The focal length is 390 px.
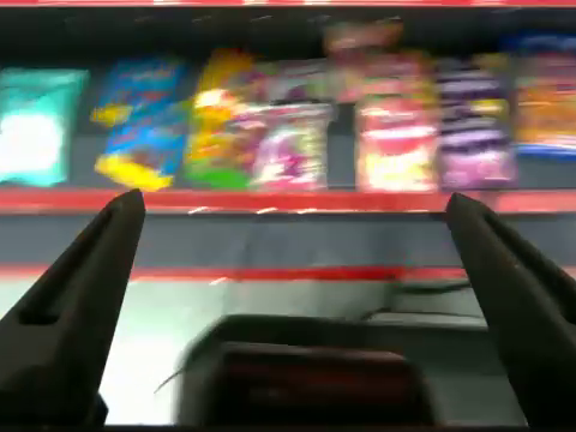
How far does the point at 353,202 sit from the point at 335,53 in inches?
10.64

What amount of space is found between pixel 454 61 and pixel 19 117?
715 millimetres

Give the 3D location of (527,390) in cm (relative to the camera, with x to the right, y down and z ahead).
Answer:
(5.3, 3.9, 9.0)

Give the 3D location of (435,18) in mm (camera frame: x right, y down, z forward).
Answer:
(246, -331, 681)

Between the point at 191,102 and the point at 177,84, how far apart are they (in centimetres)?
4.2

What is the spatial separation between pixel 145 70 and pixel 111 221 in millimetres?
629

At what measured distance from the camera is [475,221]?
112 millimetres

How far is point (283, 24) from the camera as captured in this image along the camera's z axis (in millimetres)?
674

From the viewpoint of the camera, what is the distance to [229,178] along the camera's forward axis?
2.012ft

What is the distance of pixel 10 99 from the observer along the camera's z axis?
608 millimetres

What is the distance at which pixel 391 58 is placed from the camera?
69.6cm

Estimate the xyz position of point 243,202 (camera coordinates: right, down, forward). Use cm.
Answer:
(-7.3, -2.2, 63.7)

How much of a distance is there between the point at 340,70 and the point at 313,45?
0.070m

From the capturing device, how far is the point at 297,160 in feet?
2.053

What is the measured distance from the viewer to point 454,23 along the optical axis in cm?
68.8

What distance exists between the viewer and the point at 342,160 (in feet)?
2.135

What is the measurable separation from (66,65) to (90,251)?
0.705 m

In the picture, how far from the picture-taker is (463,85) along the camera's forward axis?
688mm
